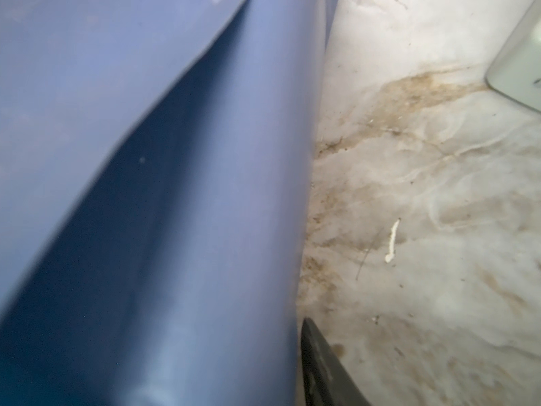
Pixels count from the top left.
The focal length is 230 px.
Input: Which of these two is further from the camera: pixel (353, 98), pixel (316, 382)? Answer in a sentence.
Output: Pixel (353, 98) is the farther one.
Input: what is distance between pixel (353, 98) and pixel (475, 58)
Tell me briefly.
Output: roughly 6.1 cm
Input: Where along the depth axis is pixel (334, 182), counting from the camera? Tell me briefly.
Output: 11.8 cm.
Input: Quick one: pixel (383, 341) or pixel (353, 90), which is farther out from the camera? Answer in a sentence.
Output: Pixel (353, 90) is more distant.
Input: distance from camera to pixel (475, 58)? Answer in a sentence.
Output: It's roughly 12.2 cm from the lens.
